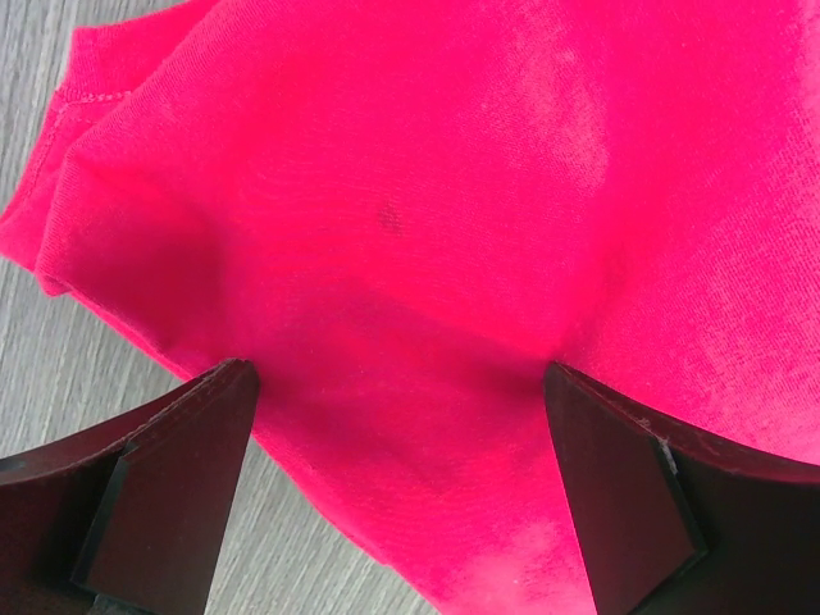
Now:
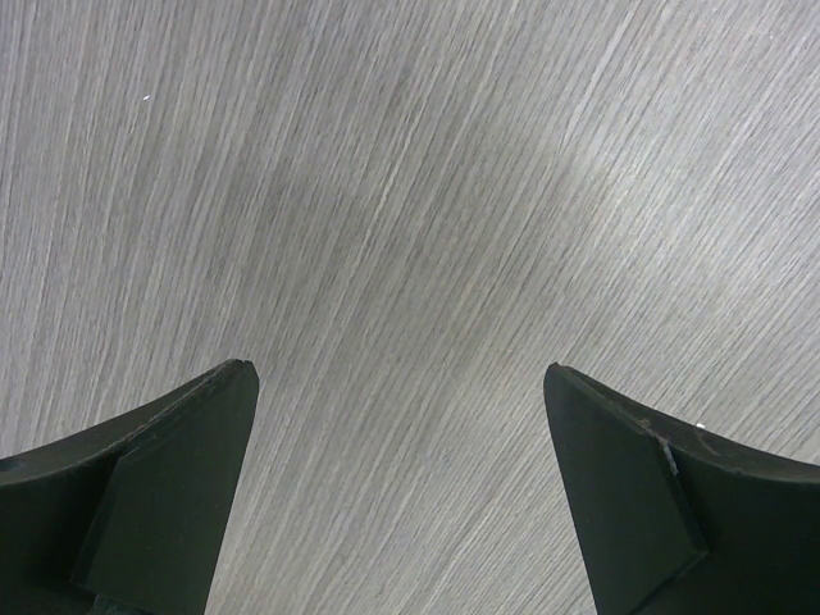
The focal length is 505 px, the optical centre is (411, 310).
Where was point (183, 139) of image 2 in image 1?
hidden
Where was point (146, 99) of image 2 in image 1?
hidden
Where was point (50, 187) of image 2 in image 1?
[52, 360]
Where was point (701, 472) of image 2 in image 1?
on the gripper
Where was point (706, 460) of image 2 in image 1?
on the gripper
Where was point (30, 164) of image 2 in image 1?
[27, 335]
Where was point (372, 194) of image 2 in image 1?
hidden
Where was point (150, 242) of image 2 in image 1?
hidden
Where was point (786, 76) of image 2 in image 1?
out of view
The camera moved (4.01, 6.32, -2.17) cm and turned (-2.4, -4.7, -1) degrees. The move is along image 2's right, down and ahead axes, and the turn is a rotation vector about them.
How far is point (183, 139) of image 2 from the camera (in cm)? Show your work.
In image 1: hidden, so can't triangulate
Depth by eye ≈ 20.5 cm
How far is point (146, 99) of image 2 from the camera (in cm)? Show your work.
In image 1: hidden, so can't triangulate
Depth by eye ≈ 20.2 cm
